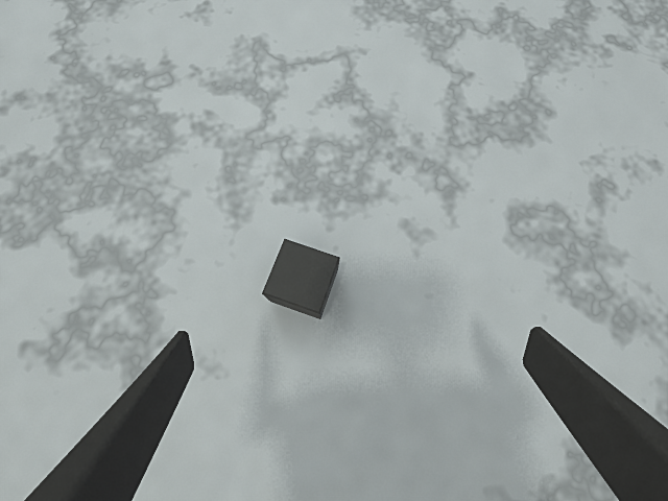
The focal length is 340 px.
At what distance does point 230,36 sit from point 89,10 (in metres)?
0.105

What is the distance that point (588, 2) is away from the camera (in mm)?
262

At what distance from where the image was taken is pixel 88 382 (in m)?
0.177

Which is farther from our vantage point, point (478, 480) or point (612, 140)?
point (612, 140)

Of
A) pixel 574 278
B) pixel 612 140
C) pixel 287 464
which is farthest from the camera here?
pixel 612 140

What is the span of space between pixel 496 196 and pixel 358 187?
8.6 cm

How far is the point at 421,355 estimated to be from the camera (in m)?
0.185

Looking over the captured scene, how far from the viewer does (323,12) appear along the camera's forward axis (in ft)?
0.827

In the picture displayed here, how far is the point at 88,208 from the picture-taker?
0.669 feet

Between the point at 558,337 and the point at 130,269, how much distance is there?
0.243 metres

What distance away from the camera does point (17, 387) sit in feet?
0.575

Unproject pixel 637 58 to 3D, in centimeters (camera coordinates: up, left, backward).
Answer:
(13.8, -21.9, -24.7)

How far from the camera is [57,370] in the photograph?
178mm

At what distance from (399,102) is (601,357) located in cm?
19.4

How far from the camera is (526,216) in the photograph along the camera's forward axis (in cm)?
21.0

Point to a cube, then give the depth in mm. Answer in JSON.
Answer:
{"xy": [302, 279], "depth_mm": 165}

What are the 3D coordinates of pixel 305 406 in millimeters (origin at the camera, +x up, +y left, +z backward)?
(-80, 15, -176)

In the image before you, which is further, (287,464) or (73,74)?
(73,74)
